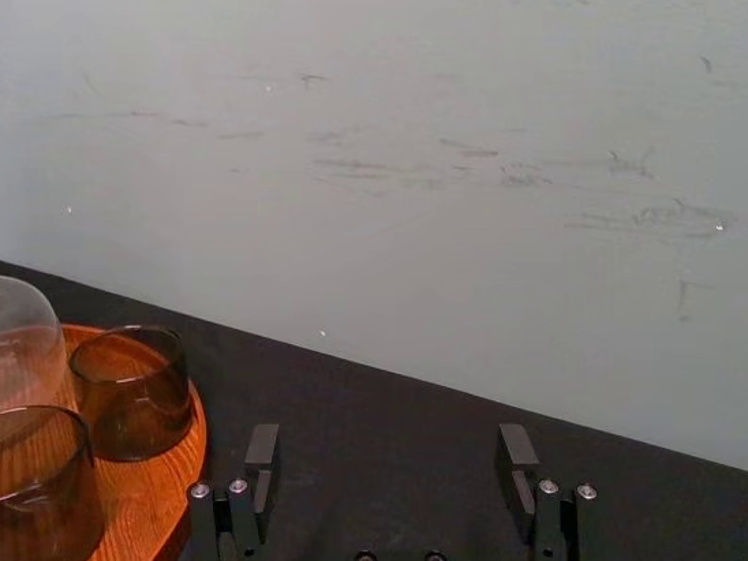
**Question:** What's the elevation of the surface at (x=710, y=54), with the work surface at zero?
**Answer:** It's 24.6 centimetres up.

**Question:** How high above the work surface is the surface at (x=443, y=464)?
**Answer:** It's 0.0 centimetres up.

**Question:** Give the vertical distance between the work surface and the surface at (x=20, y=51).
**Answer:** It's 22.4 centimetres up.

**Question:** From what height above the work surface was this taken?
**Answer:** It's 23.6 centimetres up.

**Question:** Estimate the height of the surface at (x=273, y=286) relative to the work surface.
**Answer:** It's 4.6 centimetres up.

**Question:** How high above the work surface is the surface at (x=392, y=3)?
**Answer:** It's 26.8 centimetres up.

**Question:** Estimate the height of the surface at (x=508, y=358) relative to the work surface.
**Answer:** Its height is 3.3 centimetres.

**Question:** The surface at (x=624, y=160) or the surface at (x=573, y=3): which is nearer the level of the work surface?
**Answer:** It's the surface at (x=624, y=160).

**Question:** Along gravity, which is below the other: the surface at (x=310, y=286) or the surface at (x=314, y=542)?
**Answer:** It's the surface at (x=314, y=542).

